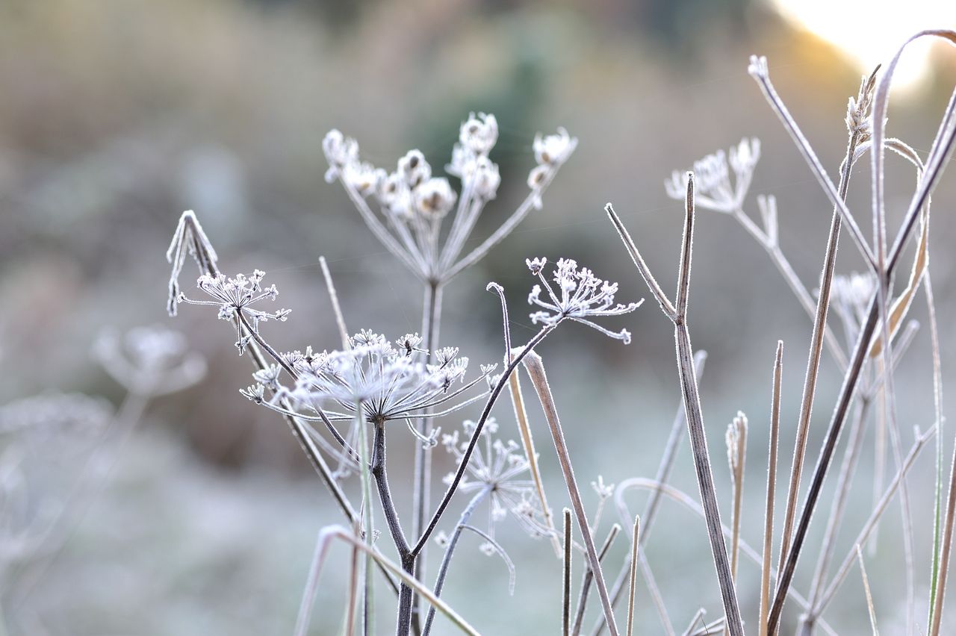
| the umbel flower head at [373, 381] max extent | 6.0 cm. |
